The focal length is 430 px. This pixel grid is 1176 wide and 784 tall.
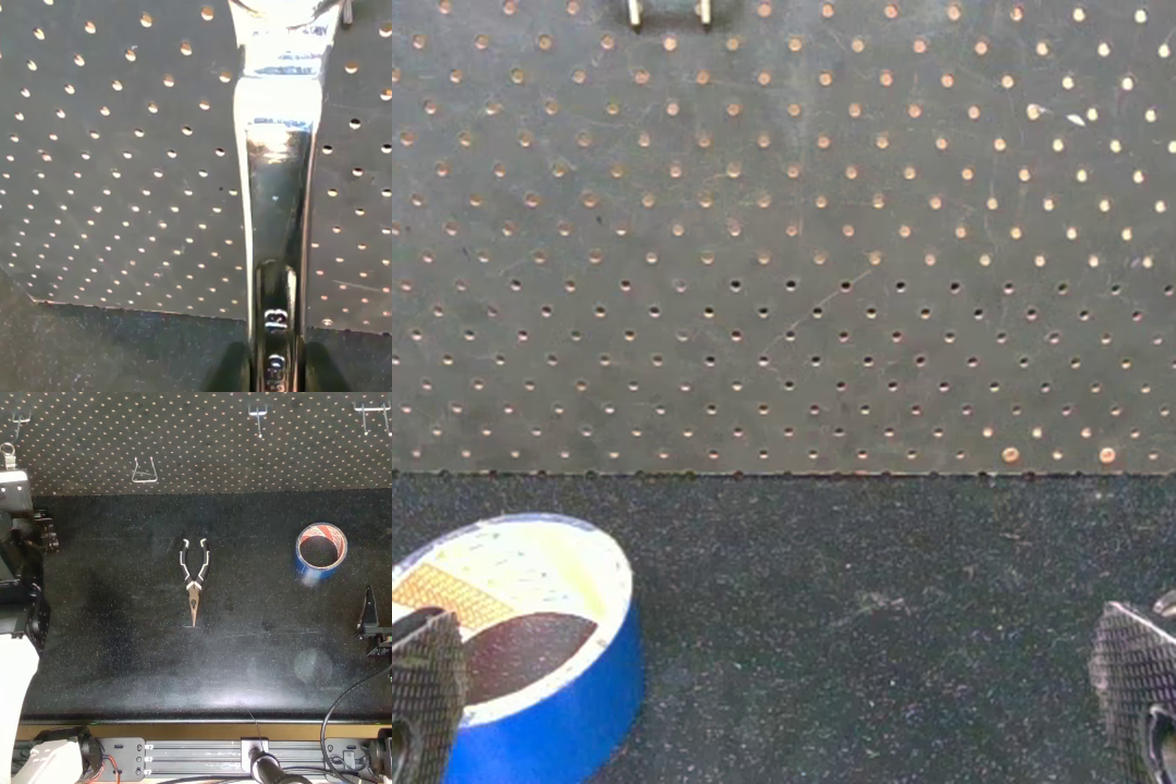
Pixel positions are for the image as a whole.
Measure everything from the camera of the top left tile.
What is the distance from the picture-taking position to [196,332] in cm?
32.5

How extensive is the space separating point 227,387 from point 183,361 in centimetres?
25.6

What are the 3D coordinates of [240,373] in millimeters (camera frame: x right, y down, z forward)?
(8, 34, 80)

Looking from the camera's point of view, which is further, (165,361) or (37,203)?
(165,361)

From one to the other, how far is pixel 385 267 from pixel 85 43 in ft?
0.620

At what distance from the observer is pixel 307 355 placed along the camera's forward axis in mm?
86

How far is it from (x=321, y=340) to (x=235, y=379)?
0.235 meters

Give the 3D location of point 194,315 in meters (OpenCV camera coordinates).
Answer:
(-0.001, 0.093, 0.334)

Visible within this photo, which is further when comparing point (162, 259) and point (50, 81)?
point (162, 259)

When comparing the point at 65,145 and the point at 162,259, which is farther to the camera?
the point at 162,259

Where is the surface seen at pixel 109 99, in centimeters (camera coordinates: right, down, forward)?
(-3.9, -4.5, 21.1)

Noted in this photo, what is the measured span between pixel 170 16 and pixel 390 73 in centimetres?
8.7

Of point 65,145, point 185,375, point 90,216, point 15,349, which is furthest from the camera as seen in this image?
point 15,349

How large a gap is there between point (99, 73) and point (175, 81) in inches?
1.43

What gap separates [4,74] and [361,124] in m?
0.169

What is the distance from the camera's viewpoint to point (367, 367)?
0.861 feet

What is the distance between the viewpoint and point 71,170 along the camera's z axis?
0.258 m

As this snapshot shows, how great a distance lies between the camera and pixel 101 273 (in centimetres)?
33.1

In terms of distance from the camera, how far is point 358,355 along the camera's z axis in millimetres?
270

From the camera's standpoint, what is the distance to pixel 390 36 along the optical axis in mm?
145

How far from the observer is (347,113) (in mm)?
171

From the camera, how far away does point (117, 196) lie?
0.261 metres

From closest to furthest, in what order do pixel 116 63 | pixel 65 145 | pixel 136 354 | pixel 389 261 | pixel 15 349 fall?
pixel 116 63
pixel 389 261
pixel 65 145
pixel 136 354
pixel 15 349
